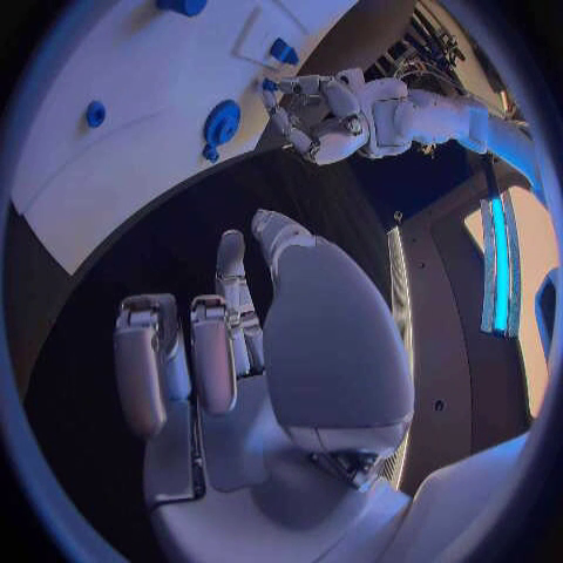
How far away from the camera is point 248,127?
242 mm

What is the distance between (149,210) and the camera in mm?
179

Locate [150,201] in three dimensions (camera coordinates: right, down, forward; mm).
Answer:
(-176, -88, 168)

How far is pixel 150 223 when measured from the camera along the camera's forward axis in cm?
18.8

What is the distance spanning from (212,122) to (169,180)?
8.7 centimetres

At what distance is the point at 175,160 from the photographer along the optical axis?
15.9 cm

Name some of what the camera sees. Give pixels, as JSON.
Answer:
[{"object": "board", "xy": [130, 154]}]

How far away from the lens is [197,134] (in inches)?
6.25

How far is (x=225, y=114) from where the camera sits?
0.518 feet

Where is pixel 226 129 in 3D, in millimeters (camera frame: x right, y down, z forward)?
(-70, -168, 177)

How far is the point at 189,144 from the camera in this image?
161mm

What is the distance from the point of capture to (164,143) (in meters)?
0.125
